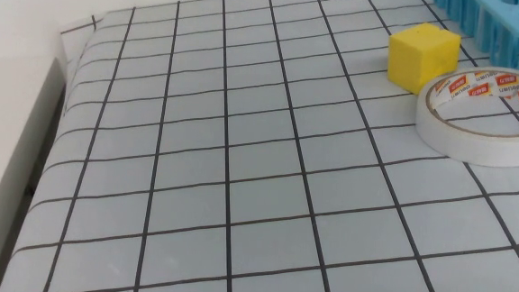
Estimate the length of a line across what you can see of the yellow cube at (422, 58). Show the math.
Actual size ≈ 5.1 cm
Edge pixels: (388, 57), (456, 60)
Size in pixels = √((456 − 388)² + (60 − 57)²) = 68 px
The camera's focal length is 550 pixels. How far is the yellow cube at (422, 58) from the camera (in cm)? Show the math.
Distance = focal length × actual size / size in pixels = 550 × 5.1 / 68 = 41.2 cm
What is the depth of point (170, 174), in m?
0.380
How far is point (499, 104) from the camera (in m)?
0.407
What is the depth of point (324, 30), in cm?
54.2
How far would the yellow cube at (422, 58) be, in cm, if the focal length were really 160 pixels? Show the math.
Distance = focal length × actual size / size in pixels = 160 × 5.1 / 68 = 12.0 cm
